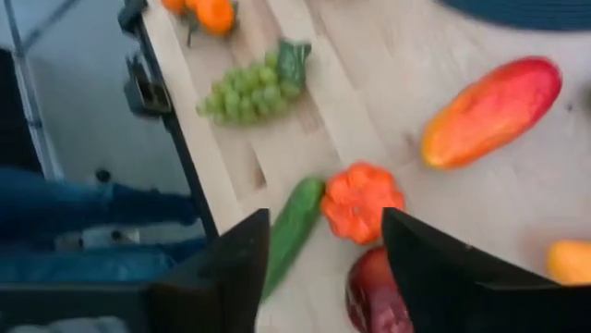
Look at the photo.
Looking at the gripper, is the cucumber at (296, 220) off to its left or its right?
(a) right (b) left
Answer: b
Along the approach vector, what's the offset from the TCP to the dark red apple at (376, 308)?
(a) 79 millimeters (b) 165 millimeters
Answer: a
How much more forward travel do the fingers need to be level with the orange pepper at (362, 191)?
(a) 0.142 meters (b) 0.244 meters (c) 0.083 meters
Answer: a
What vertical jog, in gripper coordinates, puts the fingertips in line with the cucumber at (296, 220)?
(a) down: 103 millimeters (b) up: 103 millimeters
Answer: a
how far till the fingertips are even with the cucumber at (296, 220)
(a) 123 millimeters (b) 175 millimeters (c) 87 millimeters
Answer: b
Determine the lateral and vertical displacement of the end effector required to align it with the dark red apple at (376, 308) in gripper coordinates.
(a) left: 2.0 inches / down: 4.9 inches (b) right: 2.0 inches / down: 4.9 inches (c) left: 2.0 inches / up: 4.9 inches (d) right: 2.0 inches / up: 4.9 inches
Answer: b
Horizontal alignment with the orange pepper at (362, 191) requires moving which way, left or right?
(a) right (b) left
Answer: a
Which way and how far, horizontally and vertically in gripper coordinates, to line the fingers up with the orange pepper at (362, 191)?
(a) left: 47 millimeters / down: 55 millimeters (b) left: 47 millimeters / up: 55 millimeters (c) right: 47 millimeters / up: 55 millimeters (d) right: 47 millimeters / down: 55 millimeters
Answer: d
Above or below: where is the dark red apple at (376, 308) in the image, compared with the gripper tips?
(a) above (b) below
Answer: b
